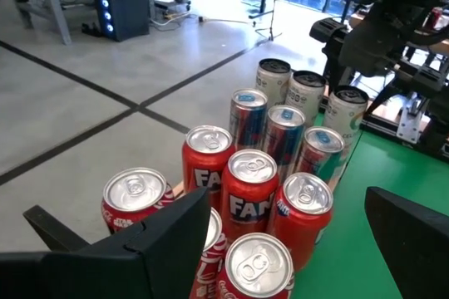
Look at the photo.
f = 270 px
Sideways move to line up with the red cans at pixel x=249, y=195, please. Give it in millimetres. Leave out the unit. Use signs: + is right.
-26

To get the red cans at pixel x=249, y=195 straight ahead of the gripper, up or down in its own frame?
down

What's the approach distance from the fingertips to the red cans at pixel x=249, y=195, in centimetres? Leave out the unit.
15.4

